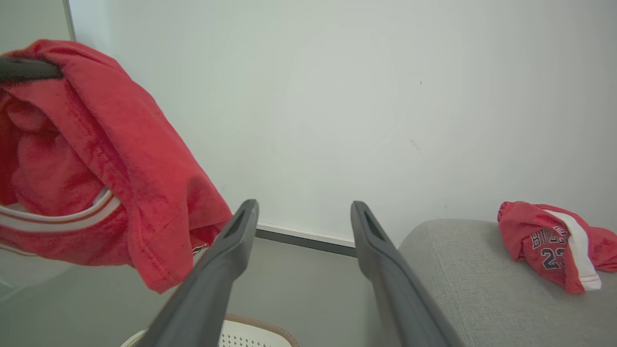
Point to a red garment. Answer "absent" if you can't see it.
<121, 144>
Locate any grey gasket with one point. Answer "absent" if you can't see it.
absent
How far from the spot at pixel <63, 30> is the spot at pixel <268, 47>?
21.4 inches.
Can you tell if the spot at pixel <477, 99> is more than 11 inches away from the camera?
Yes.
